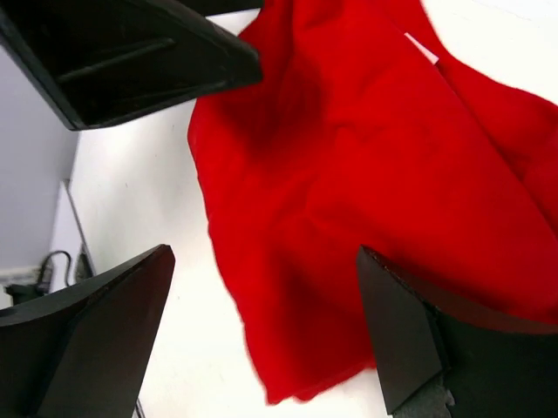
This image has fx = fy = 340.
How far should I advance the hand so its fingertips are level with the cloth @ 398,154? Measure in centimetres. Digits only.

3.6

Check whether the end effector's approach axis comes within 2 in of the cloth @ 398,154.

No

